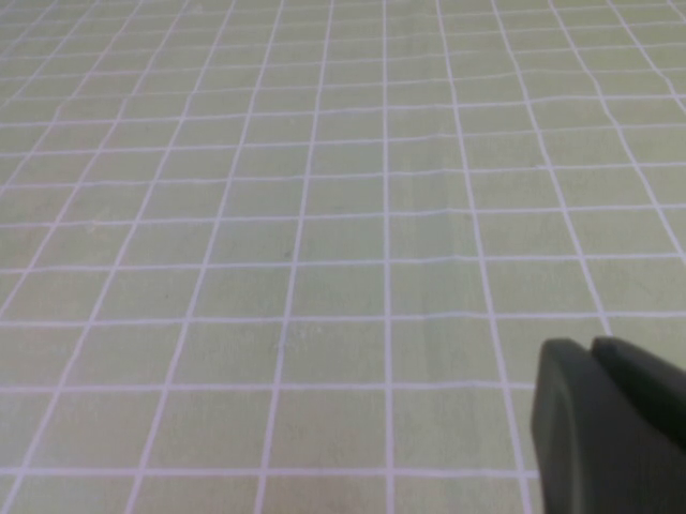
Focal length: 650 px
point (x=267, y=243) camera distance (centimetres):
36.8
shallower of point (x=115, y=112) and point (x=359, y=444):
point (x=359, y=444)
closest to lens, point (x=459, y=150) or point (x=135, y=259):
point (x=135, y=259)
